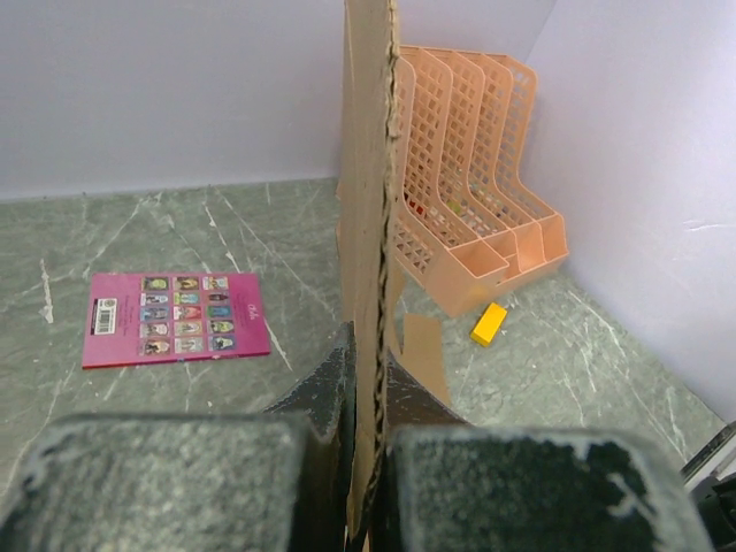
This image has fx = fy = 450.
How far is the point at <712, 22> beyond the point at <197, 345> as seen from the camera?

13.9 cm

does the point at <698, 346> sit closer to the lens than the point at <245, 69> does

nope

Does the gap between the lens and the point at <209, 41> exceed 25 cm?

yep

Find the depth of the point at <160, 78>.

60.2 cm

Could you estimate how far the point at <565, 194> is from the camera?

89.8 cm

